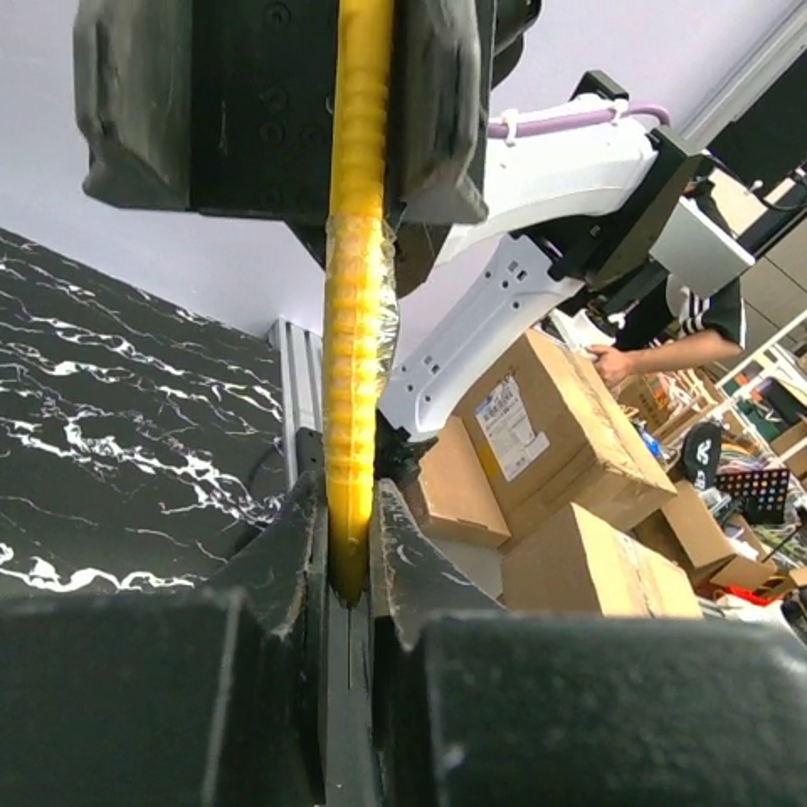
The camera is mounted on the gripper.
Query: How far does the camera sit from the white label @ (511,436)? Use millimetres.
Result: 844mm
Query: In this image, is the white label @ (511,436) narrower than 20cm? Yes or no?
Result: yes
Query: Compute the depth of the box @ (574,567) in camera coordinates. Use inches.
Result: 22.8in
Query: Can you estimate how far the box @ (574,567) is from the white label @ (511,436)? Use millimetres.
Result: 286mm
